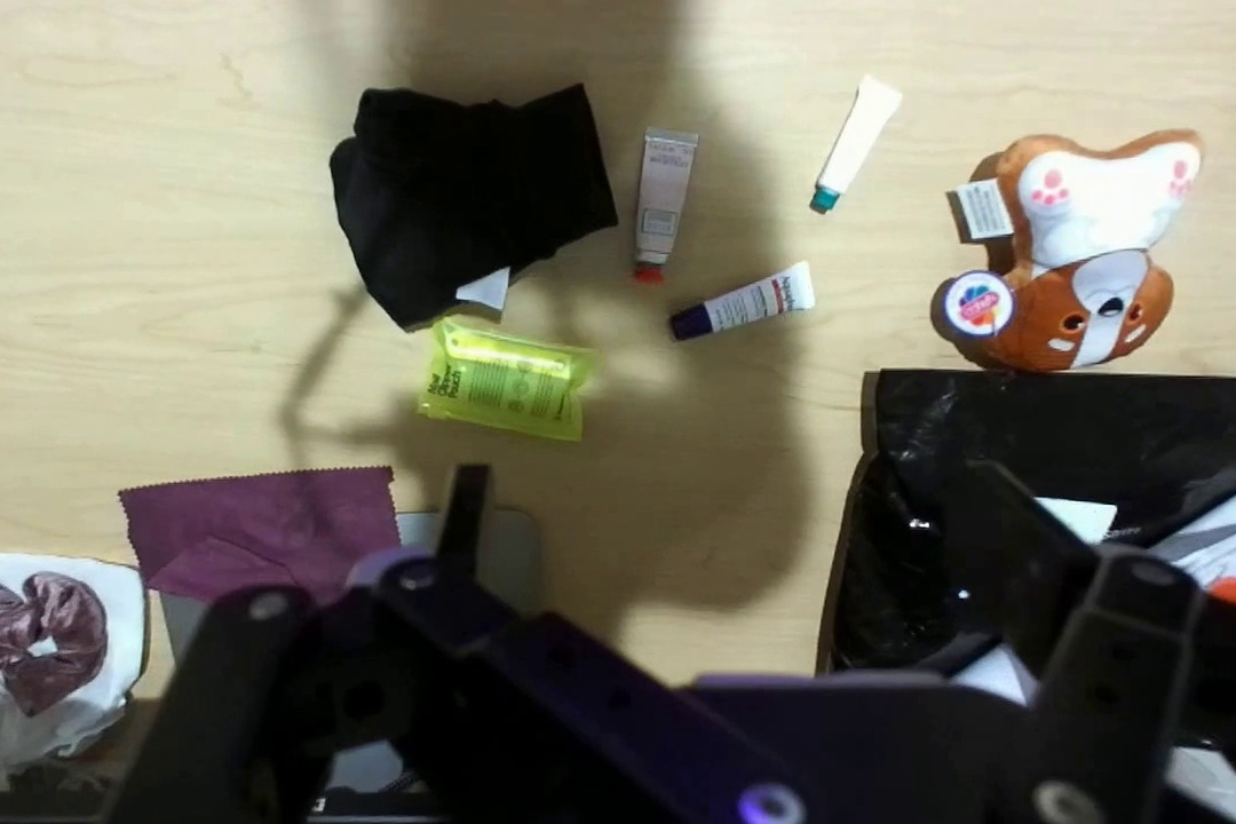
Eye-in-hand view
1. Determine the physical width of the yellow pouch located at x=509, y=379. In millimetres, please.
56 millimetres.
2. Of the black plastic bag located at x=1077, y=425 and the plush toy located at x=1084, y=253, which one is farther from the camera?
The black plastic bag.
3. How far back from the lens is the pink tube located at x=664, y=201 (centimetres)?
45.0 centimetres.
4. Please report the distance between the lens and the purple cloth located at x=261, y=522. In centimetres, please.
51.7 centimetres.
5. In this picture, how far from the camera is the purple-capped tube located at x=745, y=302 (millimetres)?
474 millimetres.
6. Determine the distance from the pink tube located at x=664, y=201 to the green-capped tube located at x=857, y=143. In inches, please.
4.3 inches.
